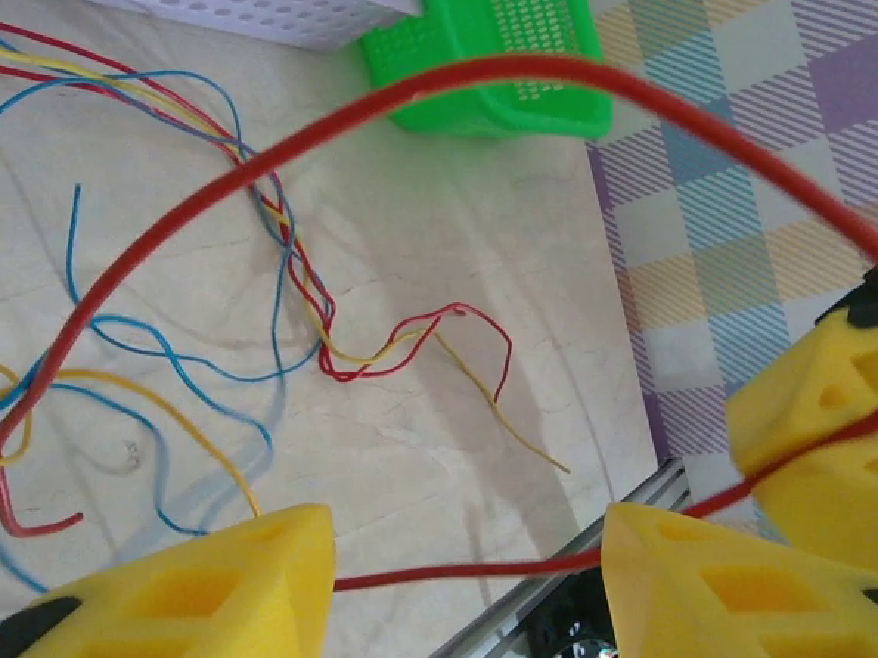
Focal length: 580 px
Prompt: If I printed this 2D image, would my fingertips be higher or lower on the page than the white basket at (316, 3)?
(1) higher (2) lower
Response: (2)

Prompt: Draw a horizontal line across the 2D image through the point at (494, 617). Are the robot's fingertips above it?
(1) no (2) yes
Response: (2)

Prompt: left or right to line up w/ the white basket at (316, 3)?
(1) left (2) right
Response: (1)

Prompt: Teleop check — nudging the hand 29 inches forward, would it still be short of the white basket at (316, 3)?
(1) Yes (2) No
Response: (2)

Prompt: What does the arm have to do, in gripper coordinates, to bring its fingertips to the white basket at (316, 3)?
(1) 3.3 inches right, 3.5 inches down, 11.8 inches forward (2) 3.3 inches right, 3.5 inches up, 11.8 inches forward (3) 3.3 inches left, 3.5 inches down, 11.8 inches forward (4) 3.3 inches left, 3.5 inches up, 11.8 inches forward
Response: (4)

